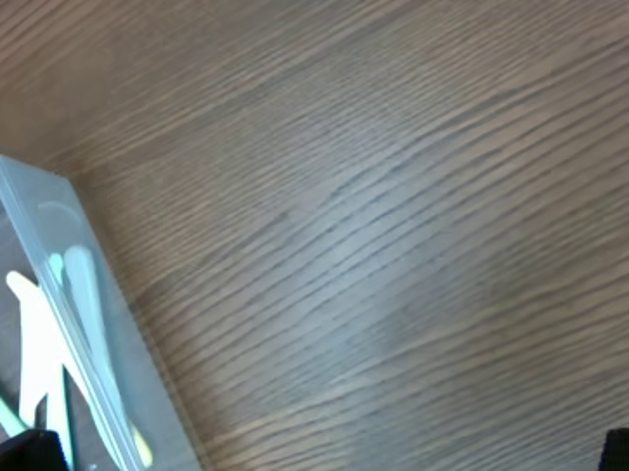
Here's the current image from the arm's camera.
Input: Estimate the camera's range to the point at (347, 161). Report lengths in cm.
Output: Approximately 38.8 centimeters.
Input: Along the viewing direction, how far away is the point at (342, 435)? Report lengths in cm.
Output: I'd estimate 38.2 centimeters.
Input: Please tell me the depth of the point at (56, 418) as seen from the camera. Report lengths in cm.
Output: Its depth is about 41.7 centimeters.
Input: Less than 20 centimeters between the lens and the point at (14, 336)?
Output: No
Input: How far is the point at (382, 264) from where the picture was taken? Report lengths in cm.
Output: Looks like 38.1 centimeters.
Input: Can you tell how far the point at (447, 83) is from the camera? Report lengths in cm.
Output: That's 37.6 centimeters.
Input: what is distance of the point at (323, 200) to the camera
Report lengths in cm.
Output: That's 39.0 centimeters.
